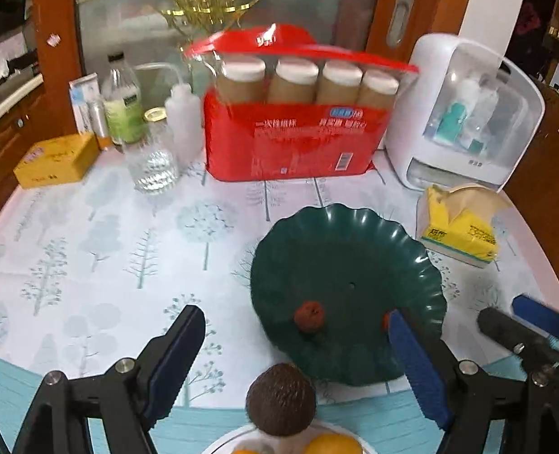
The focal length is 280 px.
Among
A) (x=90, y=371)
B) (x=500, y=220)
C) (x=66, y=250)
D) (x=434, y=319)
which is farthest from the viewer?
(x=500, y=220)

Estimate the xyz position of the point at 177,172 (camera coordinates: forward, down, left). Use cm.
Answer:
(43.1, -9.0, 16.7)

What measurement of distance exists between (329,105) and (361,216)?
0.161m

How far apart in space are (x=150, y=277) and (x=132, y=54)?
1.507 feet

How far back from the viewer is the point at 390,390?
0.244 metres

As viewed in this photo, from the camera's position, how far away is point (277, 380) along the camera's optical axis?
20.3 cm

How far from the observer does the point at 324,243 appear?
361 millimetres

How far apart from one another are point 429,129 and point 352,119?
13.7 cm

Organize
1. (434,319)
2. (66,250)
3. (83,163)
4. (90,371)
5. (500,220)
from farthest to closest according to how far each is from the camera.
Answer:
(500,220) → (83,163) → (66,250) → (434,319) → (90,371)

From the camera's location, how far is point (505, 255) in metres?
0.391

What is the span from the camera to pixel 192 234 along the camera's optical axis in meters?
0.361

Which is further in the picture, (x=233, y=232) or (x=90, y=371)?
(x=233, y=232)

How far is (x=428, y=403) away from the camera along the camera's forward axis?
6.6 centimetres

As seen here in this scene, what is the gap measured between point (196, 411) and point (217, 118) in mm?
338

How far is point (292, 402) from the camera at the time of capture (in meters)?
0.188

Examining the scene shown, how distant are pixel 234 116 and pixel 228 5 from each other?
277mm

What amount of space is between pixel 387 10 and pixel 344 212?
0.421 meters

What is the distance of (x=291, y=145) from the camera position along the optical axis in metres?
0.392

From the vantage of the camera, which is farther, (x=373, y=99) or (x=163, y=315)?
(x=373, y=99)

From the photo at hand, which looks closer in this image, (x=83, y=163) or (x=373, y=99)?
(x=373, y=99)

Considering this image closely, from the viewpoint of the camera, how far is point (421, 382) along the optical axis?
0.242ft

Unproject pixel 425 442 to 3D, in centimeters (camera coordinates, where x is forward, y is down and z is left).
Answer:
(19.9, 23.1, -15.4)

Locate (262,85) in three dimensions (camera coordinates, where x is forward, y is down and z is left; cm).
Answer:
(31.7, -17.8, 2.2)
